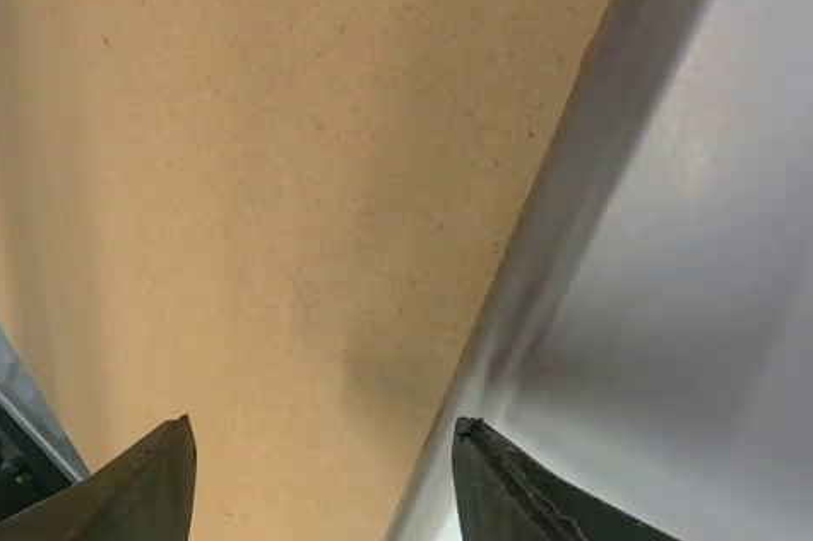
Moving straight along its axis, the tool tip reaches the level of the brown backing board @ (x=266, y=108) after 8 cm.
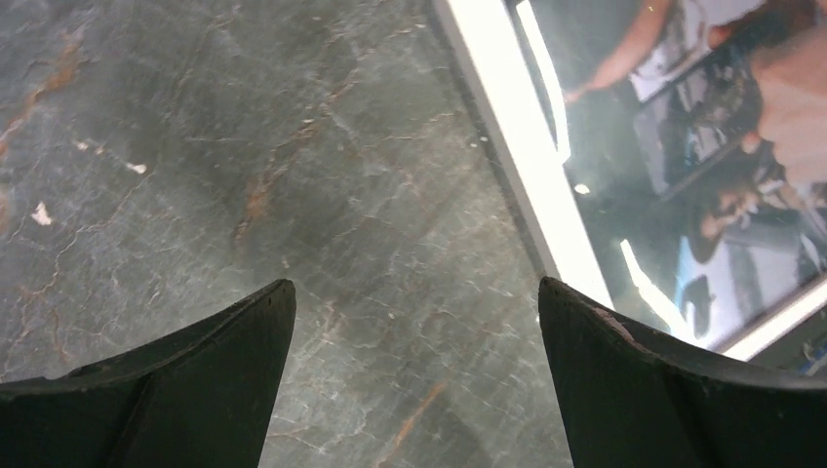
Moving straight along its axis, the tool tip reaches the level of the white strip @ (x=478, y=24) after 16 cm.
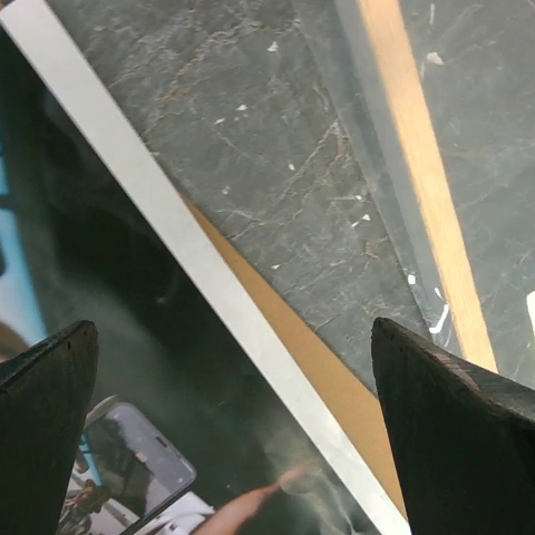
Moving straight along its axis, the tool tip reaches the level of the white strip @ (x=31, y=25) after 10 cm.
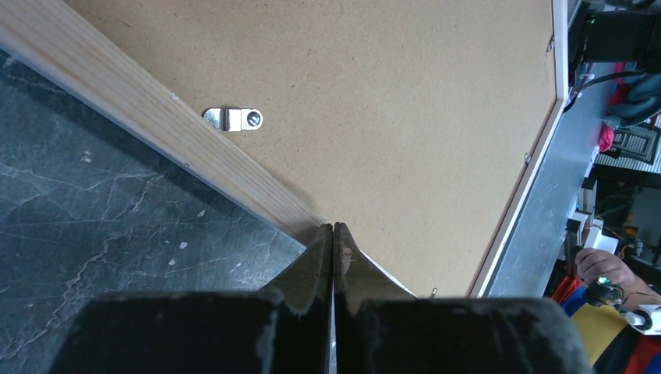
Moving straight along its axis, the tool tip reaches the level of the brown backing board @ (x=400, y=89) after 8 cm.
